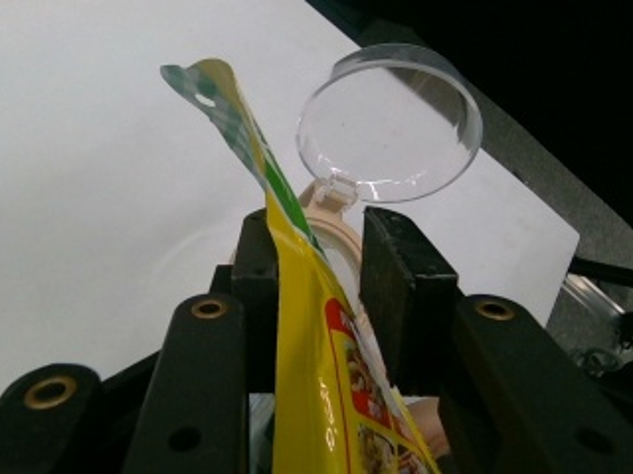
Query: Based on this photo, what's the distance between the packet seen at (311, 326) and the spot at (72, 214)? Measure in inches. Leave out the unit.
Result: 10.0
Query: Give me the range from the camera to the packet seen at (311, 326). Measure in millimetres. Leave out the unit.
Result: 77
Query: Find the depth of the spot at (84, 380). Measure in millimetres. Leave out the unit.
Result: 58
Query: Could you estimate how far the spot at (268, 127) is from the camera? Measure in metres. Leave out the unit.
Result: 0.353
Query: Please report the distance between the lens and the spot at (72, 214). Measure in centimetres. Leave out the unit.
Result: 27.0
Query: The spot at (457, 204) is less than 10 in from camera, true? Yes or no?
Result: No.
